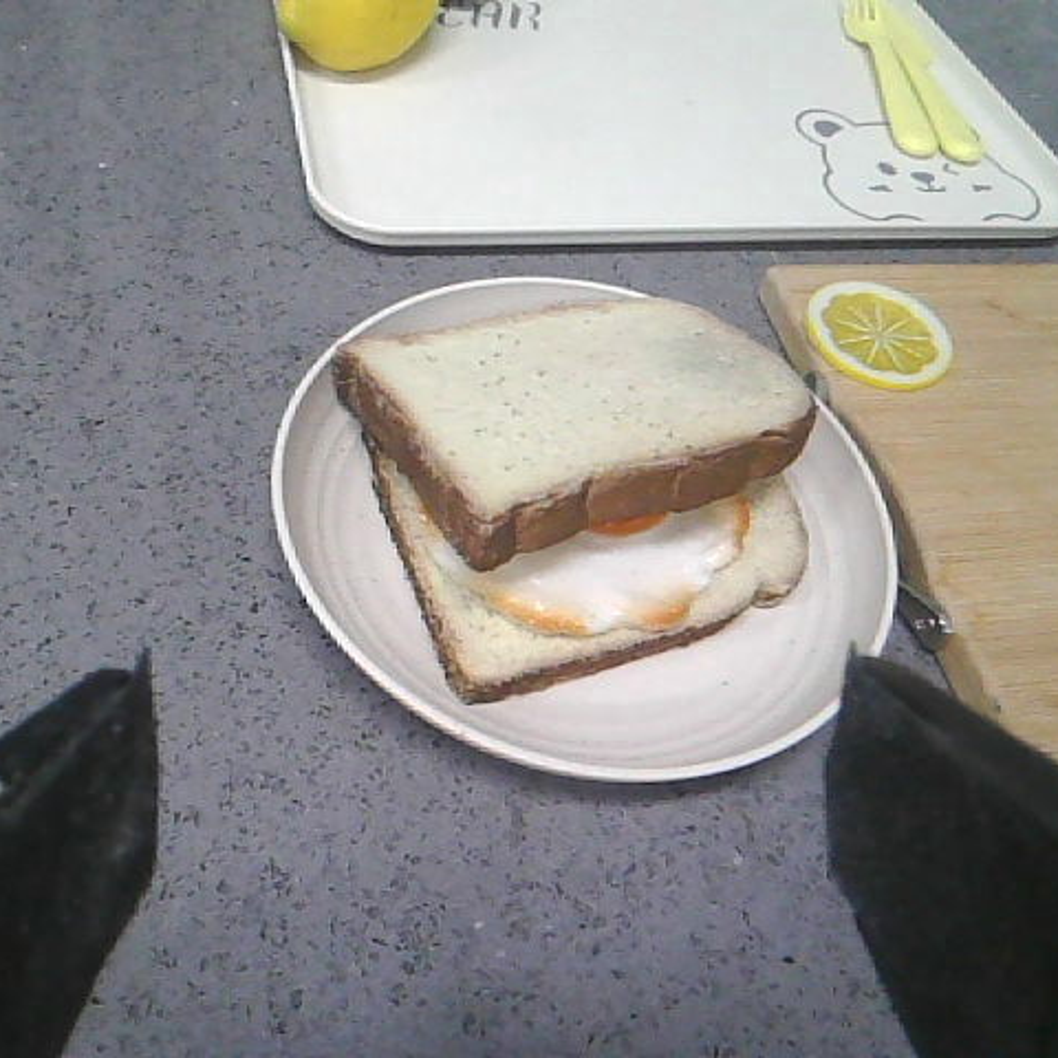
the lemon @ <342, 45> or the bread @ <547, 424> nearer to camera
the bread
How broad is the sandwich? Give it in inches. No need to be exact. Spell it out.
six inches
Which sits closer to the camera, the sandwich or the white tray @ <547, 120>, in this frame?
the sandwich
What's the length of the vector from the lemon @ <342, 45> to the bread @ <547, 424>? Give it in inches. No need to be exact. Spell it out.
ten inches
